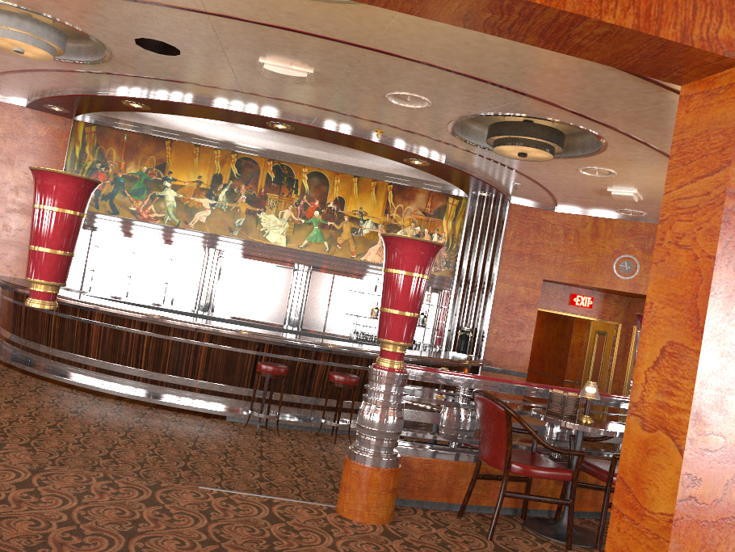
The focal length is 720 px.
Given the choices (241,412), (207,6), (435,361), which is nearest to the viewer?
(207,6)

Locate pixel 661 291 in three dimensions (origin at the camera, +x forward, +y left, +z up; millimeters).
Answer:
(2162, -878, -46)

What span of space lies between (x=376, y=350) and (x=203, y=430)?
234 cm

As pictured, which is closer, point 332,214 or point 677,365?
point 677,365

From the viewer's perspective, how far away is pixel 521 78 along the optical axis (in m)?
5.82

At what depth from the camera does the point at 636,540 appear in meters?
2.07

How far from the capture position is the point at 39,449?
565 cm

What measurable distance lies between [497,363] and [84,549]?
908 cm

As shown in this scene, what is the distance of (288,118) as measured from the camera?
27.7ft

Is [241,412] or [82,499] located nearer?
[82,499]

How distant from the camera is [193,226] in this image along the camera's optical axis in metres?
11.1

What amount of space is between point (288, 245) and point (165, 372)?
3.59 meters

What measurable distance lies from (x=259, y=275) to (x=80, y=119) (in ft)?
11.8

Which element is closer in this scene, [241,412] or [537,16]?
[537,16]

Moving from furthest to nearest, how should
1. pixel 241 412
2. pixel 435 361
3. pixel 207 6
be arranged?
1. pixel 435 361
2. pixel 241 412
3. pixel 207 6

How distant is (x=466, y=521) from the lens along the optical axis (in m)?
4.40

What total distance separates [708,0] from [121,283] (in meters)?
10.3

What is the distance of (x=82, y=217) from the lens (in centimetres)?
397

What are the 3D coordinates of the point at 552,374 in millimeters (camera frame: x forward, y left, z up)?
(14806, -3809, -2026)

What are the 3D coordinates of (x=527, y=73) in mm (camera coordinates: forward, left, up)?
(5678, -1264, 1593)

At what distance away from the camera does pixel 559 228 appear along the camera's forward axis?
37.8 ft

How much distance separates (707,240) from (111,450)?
5.30 metres

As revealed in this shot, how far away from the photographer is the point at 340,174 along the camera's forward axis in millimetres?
11387
